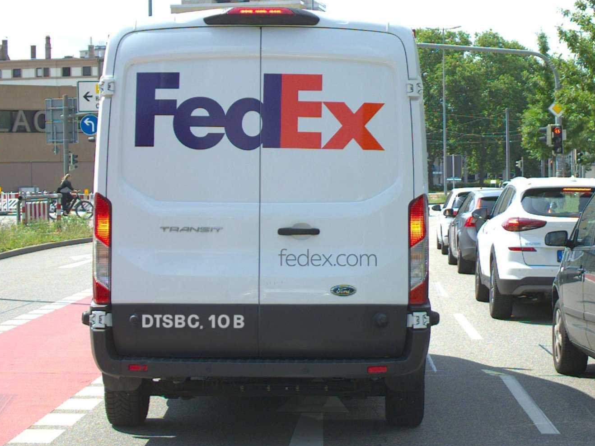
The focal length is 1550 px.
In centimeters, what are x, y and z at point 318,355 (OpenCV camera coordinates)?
(12, 74, 871)

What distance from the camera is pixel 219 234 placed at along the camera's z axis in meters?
8.69

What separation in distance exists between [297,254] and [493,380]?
4279 mm

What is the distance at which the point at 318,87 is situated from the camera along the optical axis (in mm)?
8755

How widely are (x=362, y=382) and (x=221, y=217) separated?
121cm

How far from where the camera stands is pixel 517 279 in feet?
56.8

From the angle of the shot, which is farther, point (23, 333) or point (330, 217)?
point (23, 333)

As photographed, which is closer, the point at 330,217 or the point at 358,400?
the point at 330,217

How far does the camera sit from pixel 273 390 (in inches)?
382

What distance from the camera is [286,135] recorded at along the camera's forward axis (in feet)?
28.6

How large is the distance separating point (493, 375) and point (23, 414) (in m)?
4.08

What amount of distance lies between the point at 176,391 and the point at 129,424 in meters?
0.48

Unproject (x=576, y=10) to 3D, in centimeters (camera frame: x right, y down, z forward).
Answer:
(583, -442, 3213)

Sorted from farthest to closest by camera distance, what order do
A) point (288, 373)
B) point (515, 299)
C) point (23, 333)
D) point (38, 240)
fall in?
point (38, 240)
point (515, 299)
point (23, 333)
point (288, 373)

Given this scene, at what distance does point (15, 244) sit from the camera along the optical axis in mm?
30915

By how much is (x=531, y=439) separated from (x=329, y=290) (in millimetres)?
1804

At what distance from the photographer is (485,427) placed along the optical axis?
10.0 m

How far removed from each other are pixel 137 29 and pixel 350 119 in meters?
1.31

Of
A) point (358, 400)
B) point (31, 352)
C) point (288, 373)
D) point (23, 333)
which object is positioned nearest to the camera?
point (288, 373)

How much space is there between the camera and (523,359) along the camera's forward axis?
13762mm

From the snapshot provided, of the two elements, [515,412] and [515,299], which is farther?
[515,299]

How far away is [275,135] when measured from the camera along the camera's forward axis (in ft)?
28.6

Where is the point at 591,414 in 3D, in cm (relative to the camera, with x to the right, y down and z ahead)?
(201, 131, 1057)
